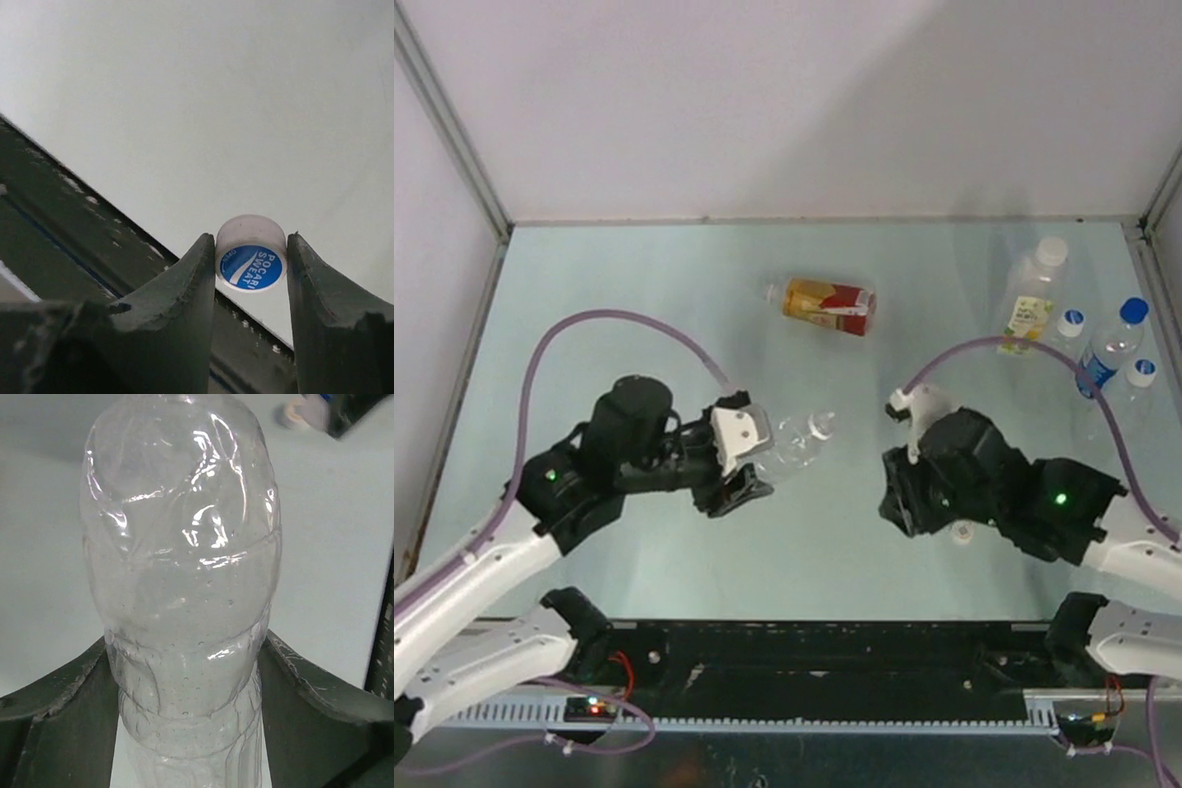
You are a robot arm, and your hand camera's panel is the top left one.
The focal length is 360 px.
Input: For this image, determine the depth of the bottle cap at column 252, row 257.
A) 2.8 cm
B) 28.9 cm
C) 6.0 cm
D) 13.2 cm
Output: D) 13.2 cm
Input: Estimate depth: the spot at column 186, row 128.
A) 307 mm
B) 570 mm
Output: A) 307 mm
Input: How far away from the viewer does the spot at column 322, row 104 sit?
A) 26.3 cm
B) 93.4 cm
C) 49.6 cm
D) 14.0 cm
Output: A) 26.3 cm
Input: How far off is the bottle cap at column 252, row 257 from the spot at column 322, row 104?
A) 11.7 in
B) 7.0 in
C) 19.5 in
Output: B) 7.0 in
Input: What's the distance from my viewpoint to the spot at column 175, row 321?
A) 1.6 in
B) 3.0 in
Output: B) 3.0 in
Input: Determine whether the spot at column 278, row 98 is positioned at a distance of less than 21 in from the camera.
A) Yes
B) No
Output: A) Yes
